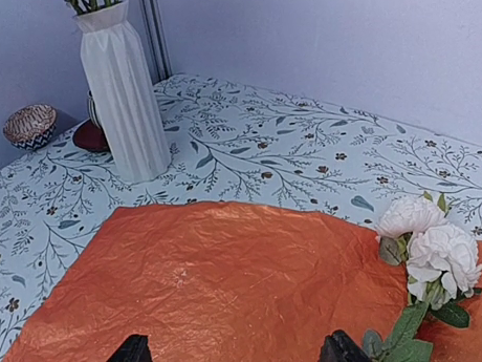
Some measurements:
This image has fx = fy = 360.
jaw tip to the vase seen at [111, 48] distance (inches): 14.8
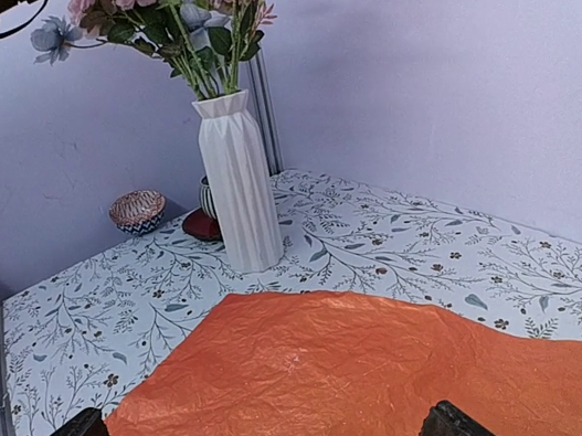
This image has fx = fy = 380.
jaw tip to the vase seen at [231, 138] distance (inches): 15.2
